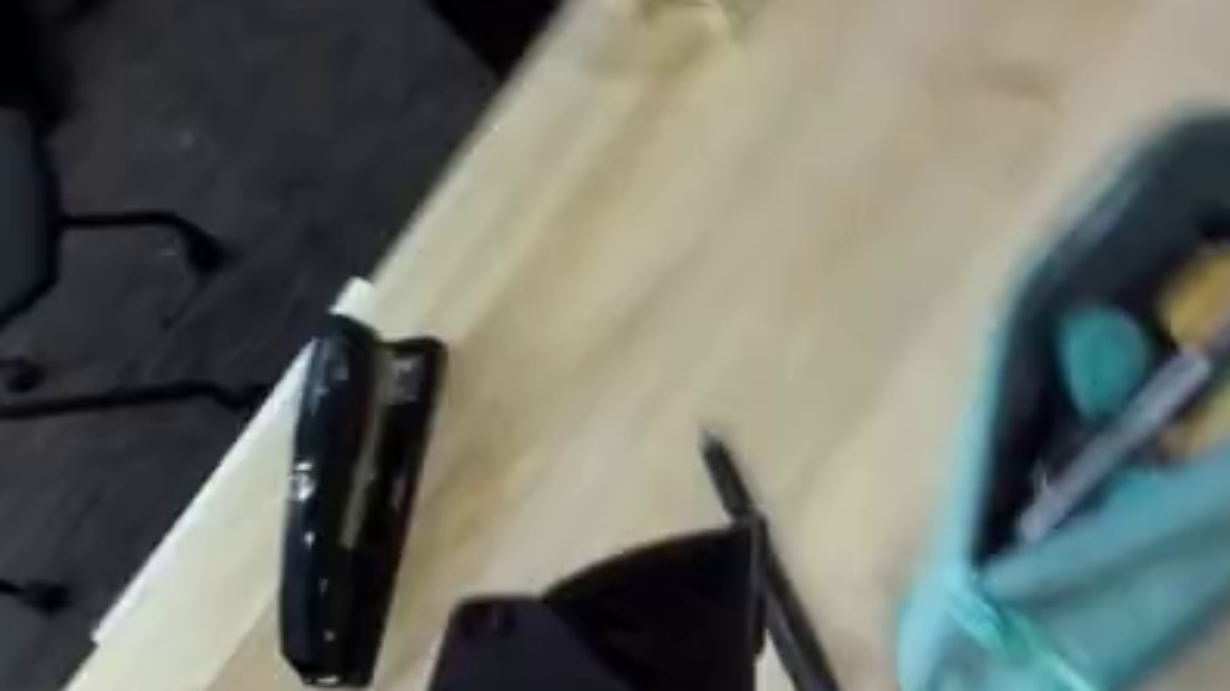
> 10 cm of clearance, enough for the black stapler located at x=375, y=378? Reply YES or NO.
YES.
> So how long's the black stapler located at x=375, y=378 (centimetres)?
17.1 cm.
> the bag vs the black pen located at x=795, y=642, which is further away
The black pen.
